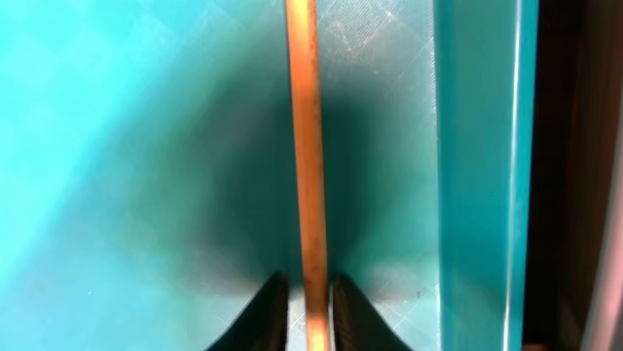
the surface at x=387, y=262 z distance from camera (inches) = 3.7
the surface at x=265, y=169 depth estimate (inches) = 3.6
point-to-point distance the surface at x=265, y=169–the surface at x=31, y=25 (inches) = 3.0
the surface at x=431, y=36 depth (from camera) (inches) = 3.2
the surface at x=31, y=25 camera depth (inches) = 3.4
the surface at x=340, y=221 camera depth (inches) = 3.6
